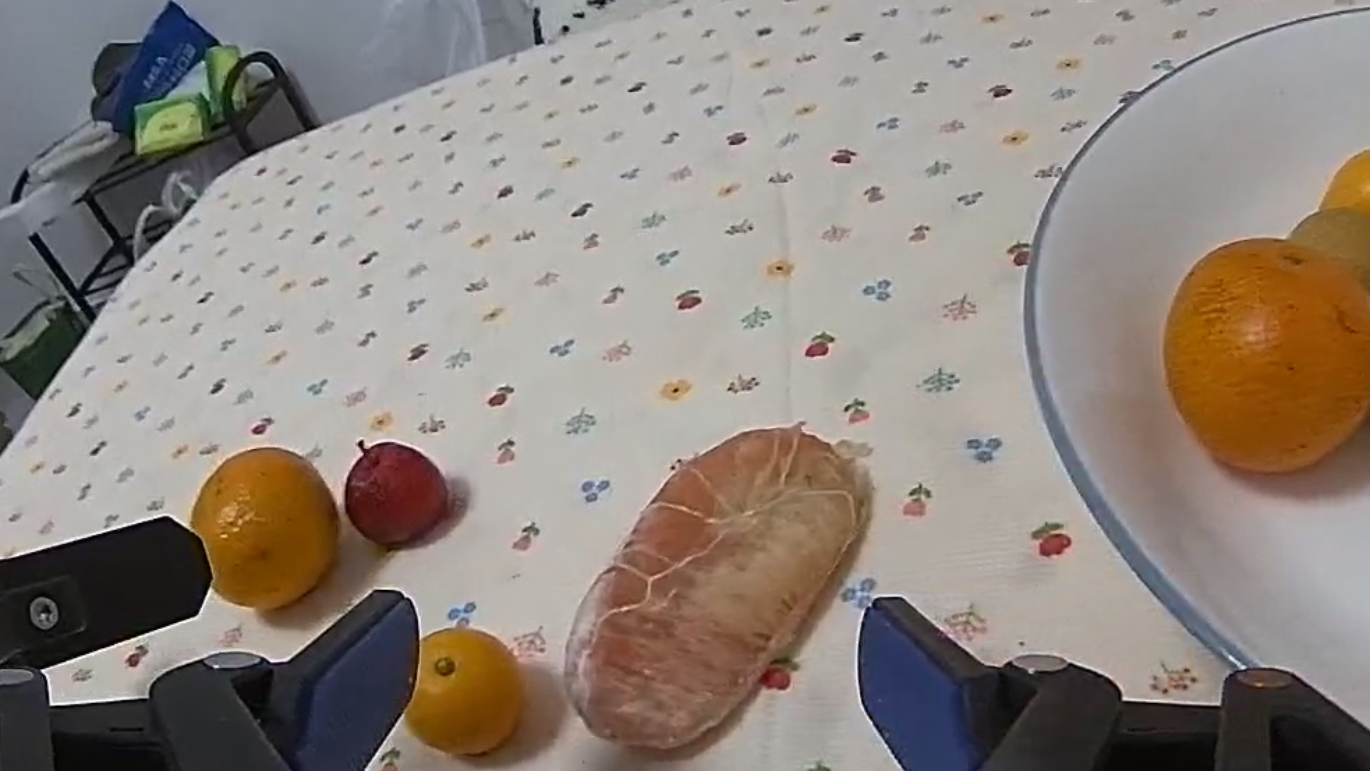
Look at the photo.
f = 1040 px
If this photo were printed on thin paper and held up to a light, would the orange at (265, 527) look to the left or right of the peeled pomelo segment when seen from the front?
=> Left
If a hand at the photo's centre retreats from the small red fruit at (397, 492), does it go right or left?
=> Right
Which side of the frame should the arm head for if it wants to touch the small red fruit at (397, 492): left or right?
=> Left
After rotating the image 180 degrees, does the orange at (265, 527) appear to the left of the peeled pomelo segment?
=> No
